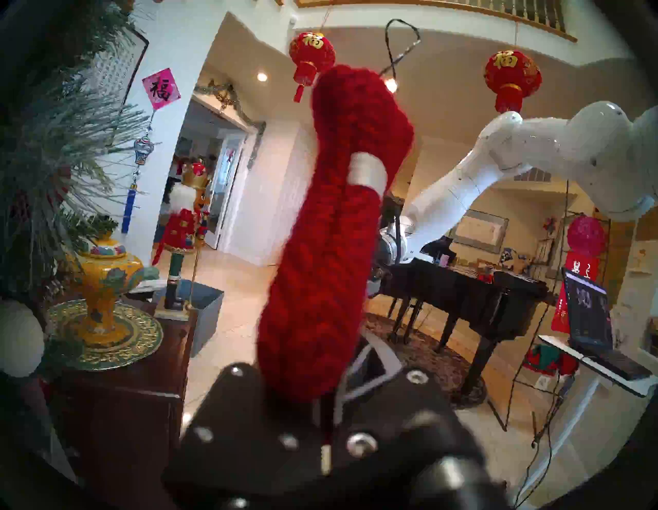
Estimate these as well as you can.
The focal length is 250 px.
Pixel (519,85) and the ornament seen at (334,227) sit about 2.08 m from each other.
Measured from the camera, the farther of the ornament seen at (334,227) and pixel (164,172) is pixel (164,172).
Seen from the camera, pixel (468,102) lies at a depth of 2.44 m.
